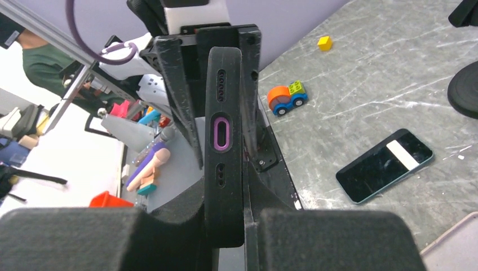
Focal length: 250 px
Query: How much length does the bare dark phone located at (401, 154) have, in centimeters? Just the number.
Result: 14.5
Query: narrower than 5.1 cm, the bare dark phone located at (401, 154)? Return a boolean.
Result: False
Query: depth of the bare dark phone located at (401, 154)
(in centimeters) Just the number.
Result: 40.0
